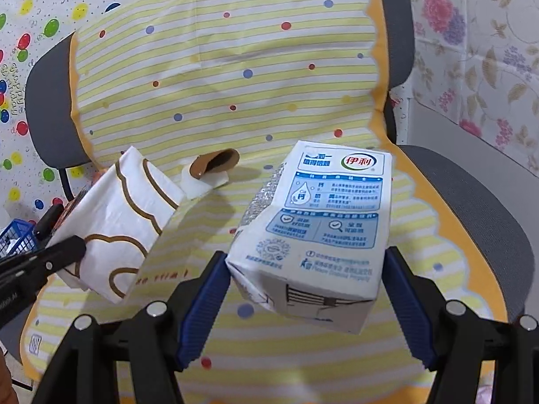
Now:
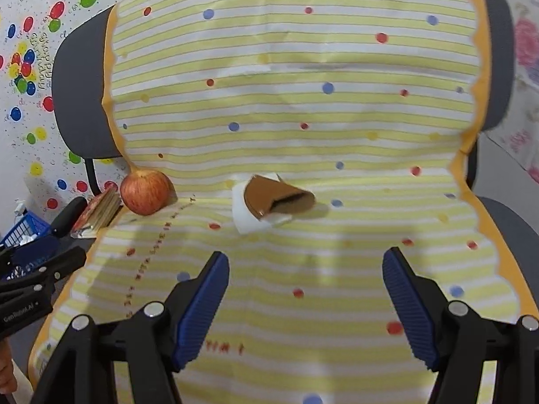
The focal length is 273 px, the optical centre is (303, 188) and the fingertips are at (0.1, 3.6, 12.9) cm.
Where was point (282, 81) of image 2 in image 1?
[211, 73]
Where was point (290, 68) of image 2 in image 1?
[216, 62]
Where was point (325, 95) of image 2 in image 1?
[246, 79]
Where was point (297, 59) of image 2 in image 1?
[220, 54]
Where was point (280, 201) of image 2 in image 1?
[214, 163]
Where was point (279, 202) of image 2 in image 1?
[213, 164]
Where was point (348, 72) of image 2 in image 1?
[262, 58]
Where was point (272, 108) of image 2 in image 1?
[206, 97]
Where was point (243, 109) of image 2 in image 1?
[183, 101]
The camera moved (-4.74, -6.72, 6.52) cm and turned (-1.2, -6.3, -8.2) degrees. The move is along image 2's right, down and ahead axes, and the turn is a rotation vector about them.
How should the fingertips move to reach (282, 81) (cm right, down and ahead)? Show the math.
Same point in image 1: (211, 73)
Lens distortion: too large to triangulate
Depth by eye ≈ 32.4 cm
Right of the camera ≈ -2.7 cm
Down from the camera ≈ -13.5 cm
From the fingertips = (right, down, depth) − fingertips = (-2.7, -13.5, 32.4) − (0.1, 3.6, 12.9) = (-2.8, -17.1, 19.5) cm
Would closing now pinch that exact spot? no
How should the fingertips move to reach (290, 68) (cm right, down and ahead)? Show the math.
Same point in image 1: (216, 62)
Lens distortion: too large to triangulate
Depth by eye ≈ 31.6 cm
Right of the camera ≈ -1.6 cm
Down from the camera ≈ -14.9 cm
From the fingertips = (right, down, depth) − fingertips = (-1.6, -14.9, 31.6) − (0.1, 3.6, 12.9) = (-1.7, -18.5, 18.7) cm
Would closing now pinch that exact spot? no
